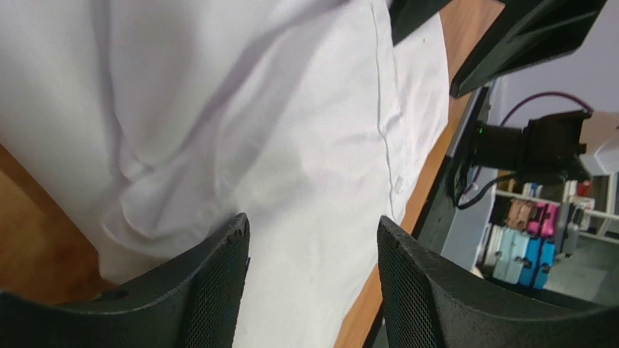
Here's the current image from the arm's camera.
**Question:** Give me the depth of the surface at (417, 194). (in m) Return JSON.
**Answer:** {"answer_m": 0.391}

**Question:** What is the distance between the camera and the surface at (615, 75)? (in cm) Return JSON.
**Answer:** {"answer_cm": 57.3}

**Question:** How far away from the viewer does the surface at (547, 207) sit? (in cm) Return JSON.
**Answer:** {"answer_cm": 388.3}

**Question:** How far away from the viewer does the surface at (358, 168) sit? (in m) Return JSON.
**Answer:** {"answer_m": 0.220}

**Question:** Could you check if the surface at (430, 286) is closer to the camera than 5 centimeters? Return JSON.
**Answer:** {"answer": false}

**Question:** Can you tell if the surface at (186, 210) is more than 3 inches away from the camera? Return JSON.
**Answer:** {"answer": true}

